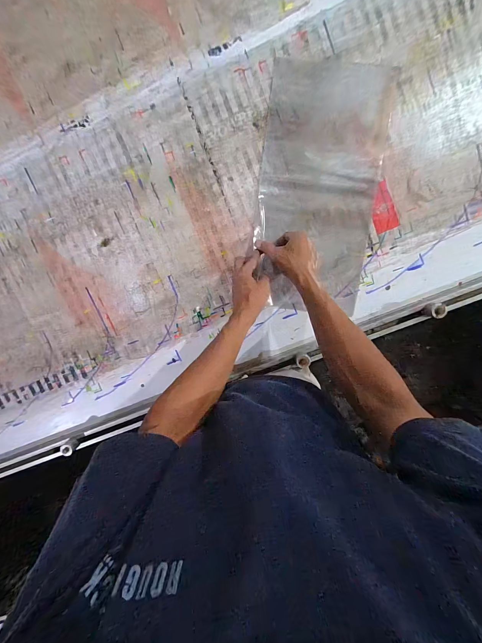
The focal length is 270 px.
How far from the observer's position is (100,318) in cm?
61.9

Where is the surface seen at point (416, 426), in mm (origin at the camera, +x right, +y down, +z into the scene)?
(192, 115, 294)

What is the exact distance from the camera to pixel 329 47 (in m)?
0.517

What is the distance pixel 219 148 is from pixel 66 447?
0.755 meters

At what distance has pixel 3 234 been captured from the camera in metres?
0.594

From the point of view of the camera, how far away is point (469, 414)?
1.208 m

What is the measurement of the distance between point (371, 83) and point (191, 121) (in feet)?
1.196

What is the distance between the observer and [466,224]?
1.864ft

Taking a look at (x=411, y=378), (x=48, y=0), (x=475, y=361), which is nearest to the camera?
(x=48, y=0)

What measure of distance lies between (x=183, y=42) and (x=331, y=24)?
0.290 metres

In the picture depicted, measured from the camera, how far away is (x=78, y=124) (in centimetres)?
55.2

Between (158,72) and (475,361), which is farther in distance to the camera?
(475,361)

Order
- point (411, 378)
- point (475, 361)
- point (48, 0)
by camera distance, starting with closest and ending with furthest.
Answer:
point (48, 0) → point (475, 361) → point (411, 378)

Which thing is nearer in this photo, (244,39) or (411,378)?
(244,39)

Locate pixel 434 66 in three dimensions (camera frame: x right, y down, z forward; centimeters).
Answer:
(37.5, -49.6, 51.6)

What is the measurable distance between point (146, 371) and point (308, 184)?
22.06 inches

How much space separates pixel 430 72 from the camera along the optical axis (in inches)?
20.40

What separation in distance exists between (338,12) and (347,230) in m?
0.407

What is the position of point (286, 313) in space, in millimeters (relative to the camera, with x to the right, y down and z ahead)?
(105, -20, 612)

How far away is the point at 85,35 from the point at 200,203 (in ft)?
1.287

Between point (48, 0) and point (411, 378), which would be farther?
point (411, 378)

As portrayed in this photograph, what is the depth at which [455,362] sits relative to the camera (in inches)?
50.82

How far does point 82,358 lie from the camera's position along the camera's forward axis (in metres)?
0.637
